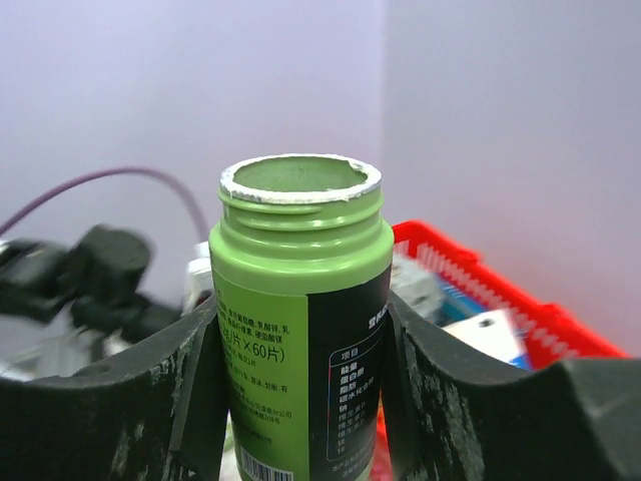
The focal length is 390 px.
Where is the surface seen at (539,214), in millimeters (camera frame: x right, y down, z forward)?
(322, -41, 581)

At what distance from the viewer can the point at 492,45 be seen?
1.894 feet

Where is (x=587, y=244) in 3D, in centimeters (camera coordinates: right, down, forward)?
(35.7, 0.2, 52.7)

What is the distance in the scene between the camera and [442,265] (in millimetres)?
691

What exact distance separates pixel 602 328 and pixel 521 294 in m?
0.115

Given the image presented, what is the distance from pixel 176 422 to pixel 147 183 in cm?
77.1

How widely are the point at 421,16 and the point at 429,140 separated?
0.712 ft

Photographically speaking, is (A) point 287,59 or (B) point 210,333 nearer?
(B) point 210,333

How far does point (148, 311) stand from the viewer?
0.435 meters

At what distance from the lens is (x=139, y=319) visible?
42.6 cm

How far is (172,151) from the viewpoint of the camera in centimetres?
76.0

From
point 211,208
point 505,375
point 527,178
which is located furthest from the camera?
point 211,208

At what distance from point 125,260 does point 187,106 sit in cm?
44.3

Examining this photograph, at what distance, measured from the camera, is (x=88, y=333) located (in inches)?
16.44

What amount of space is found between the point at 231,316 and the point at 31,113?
2.421 feet

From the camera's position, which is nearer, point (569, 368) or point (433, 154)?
point (569, 368)

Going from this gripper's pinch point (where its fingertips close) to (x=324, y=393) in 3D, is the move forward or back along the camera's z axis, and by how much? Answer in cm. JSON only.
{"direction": "back", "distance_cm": 5.0}

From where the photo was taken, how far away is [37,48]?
597mm

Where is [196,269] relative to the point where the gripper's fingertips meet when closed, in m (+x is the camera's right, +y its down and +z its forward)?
(-0.137, 0.010, 0.296)

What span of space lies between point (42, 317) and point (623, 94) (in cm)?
67.2

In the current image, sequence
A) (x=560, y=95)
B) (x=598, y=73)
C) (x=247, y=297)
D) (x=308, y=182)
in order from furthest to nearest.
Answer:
1. (x=560, y=95)
2. (x=598, y=73)
3. (x=308, y=182)
4. (x=247, y=297)

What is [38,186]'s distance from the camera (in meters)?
0.686

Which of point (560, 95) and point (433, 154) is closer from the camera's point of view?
point (560, 95)

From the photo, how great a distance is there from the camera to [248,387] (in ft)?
0.333

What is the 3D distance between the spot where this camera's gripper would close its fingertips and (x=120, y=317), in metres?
0.343

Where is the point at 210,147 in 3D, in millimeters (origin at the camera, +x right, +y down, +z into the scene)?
(-226, -191, 790)

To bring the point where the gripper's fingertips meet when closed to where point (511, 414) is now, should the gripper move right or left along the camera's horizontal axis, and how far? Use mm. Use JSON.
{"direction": "right", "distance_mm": 29}
